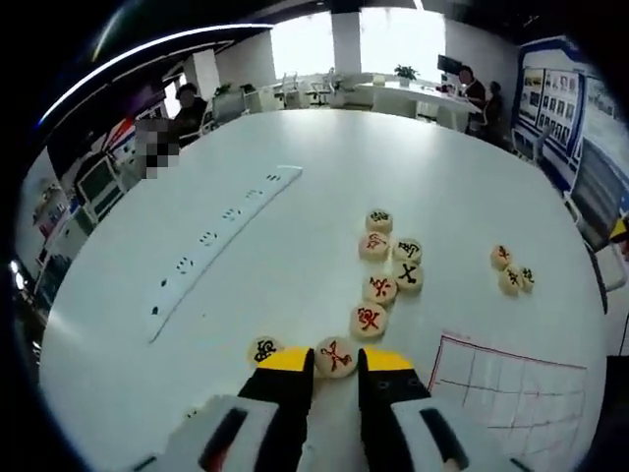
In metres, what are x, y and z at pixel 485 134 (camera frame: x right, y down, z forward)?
(2.269, -1.768, 1.990)

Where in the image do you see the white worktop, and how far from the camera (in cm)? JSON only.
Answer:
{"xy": [295, 197], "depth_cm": 24.5}

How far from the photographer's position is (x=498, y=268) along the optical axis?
15.7cm

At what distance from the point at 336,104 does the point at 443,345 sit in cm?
446.7

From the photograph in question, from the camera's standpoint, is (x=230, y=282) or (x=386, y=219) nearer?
(x=230, y=282)

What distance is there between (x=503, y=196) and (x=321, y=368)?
35.3 centimetres

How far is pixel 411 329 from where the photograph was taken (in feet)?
0.45

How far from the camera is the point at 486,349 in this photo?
11.6 centimetres

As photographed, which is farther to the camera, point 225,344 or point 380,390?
point 225,344

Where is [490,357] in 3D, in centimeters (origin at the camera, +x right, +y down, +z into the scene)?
(12.7, 8.0, 11.1)

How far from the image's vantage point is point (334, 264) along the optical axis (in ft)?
0.59

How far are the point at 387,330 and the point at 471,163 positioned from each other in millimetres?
365

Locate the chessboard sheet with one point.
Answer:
(511, 388)

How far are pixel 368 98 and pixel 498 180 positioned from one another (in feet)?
13.91

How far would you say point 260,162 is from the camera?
32.2 centimetres

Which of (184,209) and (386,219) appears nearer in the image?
(386,219)

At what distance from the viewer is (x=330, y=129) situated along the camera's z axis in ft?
1.36

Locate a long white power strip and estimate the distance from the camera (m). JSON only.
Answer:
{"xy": [206, 248], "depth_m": 0.202}

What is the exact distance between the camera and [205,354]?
130 mm

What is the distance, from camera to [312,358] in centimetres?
10.8
